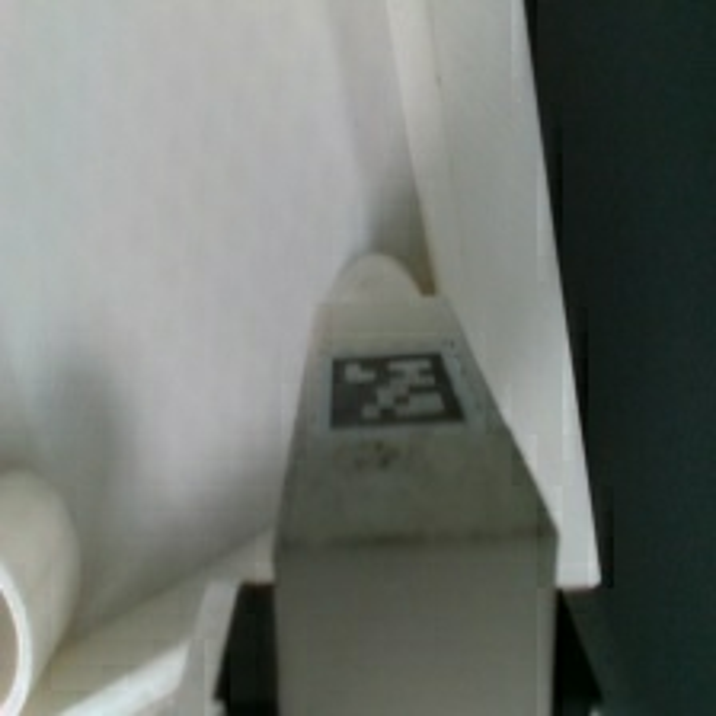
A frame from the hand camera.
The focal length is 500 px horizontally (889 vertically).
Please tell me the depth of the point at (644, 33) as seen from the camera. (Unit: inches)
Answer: About 5.5 in from the camera.
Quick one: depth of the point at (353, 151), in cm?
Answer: Maybe 14.0 cm.
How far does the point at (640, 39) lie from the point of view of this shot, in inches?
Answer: About 5.5 in.
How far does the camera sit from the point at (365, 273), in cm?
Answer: Its depth is about 13.7 cm.
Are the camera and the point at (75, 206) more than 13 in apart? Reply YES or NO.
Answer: NO.
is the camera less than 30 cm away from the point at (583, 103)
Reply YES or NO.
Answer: YES.
